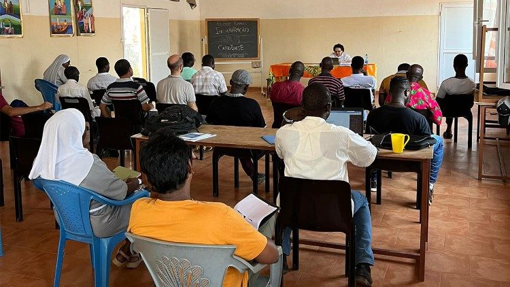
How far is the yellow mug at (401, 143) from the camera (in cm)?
334.6
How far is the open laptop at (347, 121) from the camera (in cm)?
381.1
